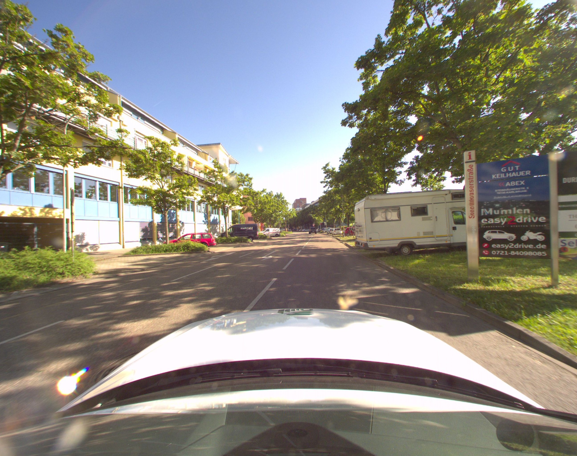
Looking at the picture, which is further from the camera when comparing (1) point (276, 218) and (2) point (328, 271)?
(1) point (276, 218)

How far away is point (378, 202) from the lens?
10.0 m

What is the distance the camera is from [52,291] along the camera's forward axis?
6.74 meters

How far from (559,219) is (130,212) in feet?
88.8

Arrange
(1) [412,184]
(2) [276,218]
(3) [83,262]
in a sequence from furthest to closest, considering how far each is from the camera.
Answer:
1. (2) [276,218]
2. (1) [412,184]
3. (3) [83,262]

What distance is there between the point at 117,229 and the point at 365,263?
21.6 metres

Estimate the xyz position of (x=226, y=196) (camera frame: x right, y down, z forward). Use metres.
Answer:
(-6.94, -3.09, 22.52)

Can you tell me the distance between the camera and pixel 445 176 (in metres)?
16.3

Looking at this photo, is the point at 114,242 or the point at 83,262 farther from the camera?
the point at 114,242

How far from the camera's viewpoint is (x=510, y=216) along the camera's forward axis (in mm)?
4952

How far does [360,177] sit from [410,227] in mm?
5586

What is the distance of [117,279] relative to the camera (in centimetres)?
821

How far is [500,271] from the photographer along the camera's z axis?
620 cm

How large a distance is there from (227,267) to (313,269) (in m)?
3.89

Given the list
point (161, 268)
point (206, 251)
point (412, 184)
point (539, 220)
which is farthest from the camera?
point (412, 184)

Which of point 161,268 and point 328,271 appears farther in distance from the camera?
point 161,268

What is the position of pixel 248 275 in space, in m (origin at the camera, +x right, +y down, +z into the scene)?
(-1.49, 1.63, 7.30)

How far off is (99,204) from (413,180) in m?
26.2

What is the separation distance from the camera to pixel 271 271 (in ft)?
26.0

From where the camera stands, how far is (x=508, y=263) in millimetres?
7083

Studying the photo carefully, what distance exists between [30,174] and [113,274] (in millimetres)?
6945

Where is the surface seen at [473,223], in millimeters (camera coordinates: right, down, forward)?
(4457, -81, 5326)

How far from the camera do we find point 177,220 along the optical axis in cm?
2765
